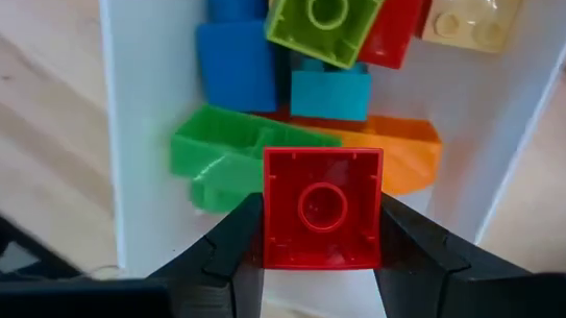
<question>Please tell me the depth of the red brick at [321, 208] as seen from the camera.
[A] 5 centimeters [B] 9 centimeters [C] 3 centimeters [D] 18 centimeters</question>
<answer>B</answer>
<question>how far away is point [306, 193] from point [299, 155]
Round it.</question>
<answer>1 centimeter</answer>
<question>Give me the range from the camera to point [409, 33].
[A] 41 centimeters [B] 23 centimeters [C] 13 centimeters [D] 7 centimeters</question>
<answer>C</answer>
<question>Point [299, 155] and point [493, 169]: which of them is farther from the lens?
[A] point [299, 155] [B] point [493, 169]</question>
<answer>B</answer>
